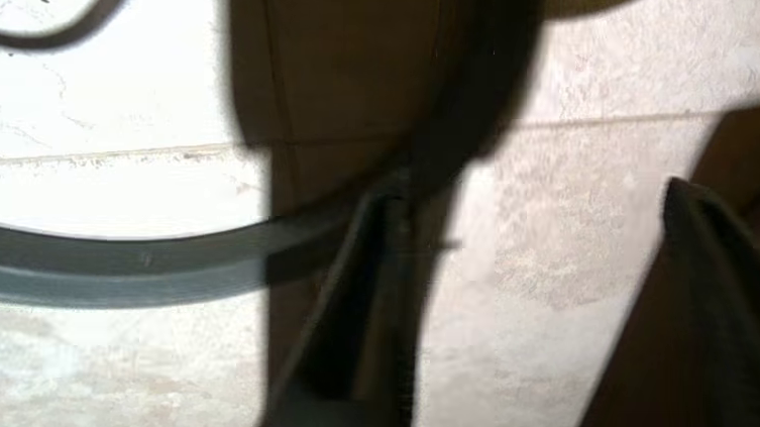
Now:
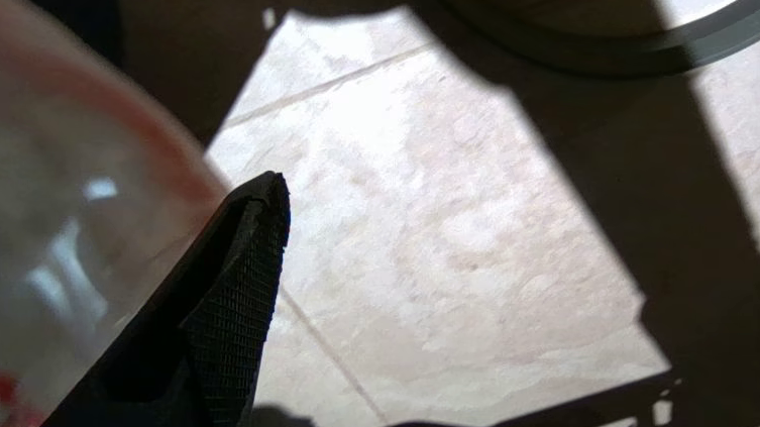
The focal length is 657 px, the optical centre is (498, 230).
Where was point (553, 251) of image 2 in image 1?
[18, 412]
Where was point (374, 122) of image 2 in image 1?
out of view
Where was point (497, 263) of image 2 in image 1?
out of view
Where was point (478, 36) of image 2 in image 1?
out of view
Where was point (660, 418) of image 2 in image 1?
out of view
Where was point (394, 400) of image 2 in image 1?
out of view
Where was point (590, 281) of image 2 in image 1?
out of view
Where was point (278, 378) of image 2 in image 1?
out of view
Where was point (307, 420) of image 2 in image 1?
out of view
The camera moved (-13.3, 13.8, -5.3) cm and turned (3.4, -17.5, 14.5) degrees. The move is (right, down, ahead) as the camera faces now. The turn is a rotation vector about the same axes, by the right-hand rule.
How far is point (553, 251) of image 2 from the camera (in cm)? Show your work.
Match in image 1: (18, 412)
Lens distortion: small
Without the rotation = (18, 412) rotated by (-3.4, 17.5, -14.5) degrees = (323, 504)
Shift in y = 504 - 251 = 253 px
Pixels from centre = 504 - 230 = 274 px
Depth = (focal length * move down - pixels from centre * move ahead) / shift = (657 * 13.8 - 274 * (-5.3)) / 253 = (9066.6 - (-1452.2)) / 253 = 10518.8 / 253 = 41.6 cm
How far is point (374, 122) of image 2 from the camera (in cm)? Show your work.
Match in image 1: out of view, so can't triangulate
Estimated depth ~ 33.1 cm
